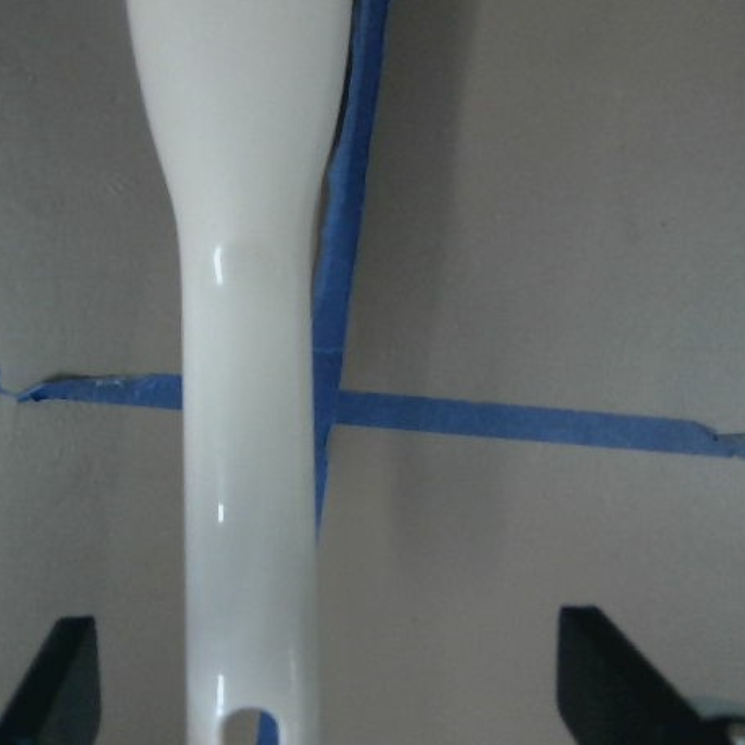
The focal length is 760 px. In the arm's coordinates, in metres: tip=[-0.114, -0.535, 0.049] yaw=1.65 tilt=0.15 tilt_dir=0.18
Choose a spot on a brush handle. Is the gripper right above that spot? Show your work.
Brush handle: at (238, 44)
Where the gripper would land: (322, 628)
Gap right in the picture: about -0.014 m
Gap up in the picture: about 0.115 m
Picture right, in the arm's axes = (cos(yaw), sin(yaw)) = (cos(1.65), sin(1.65)) = (-0.079, 0.997)
Picture up, in the arm's axes = (-sin(yaw), cos(yaw)) = (-0.997, -0.079)
Move = gap right * picture right + gap up * picture up = -0.014 * (-0.079, 0.997) + 0.115 * (-0.997, -0.079) = (-0.114, -0.023) m
Goal = tip + move = (-0.114, -0.535) + (-0.114, -0.023) = (-0.228, -0.558) m
Length of the move = sqrt((-0.114)^2 + (-0.023)^2) = 0.116 m
Lined up (within 0.02 m)? 0.116 >= 0.02, so no
